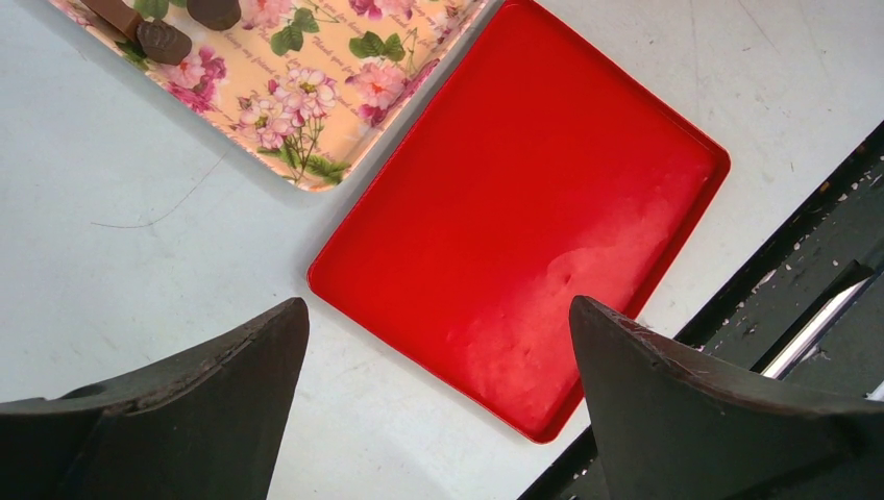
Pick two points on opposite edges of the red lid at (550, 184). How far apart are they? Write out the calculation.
Physical span ≈ 25.0 cm
Edges: (423, 365), (627, 75)
Span in the image = √((627 - 423)² + (365 - 75)²) = 355 px
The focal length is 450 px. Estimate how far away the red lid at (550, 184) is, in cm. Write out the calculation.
Distance = focal length × physical span / span in the image = 450 × 25.0 / 355 = 31.7 cm
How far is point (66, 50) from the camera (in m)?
0.286
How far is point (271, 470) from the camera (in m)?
0.116
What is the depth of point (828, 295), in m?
0.334
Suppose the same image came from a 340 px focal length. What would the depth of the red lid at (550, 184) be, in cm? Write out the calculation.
Distance = focal length × physical span / span in the image = 340 × 25.0 / 355 = 23.9 cm
